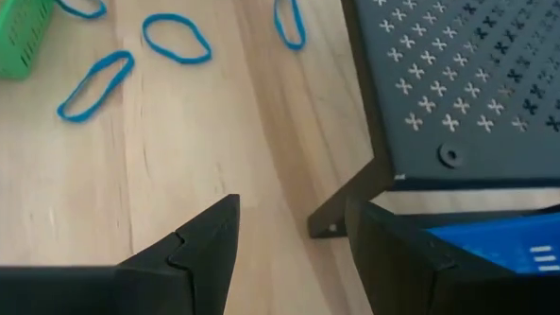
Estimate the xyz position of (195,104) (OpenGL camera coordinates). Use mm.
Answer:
(-72, 45, -258)

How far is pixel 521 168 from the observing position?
0.120 meters

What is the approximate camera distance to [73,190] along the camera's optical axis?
0.214 meters

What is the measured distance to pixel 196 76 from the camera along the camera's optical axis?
0.269 m

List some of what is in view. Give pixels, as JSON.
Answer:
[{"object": "black mesh shelf", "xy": [470, 77]}]

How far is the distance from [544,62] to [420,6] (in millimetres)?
62

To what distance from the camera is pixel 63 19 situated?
26.7cm

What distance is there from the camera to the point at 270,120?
0.265 m

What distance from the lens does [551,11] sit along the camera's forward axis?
159 millimetres

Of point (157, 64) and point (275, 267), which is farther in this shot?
point (157, 64)

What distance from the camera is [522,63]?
0.464 ft

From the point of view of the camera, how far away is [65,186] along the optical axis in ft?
0.703

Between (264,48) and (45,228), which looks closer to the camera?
(45,228)

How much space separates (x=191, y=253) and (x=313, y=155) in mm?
203

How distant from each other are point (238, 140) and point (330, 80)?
10.9 cm

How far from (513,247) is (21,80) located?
0.421 m

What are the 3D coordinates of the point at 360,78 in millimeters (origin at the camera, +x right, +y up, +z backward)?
(35, 34, -133)
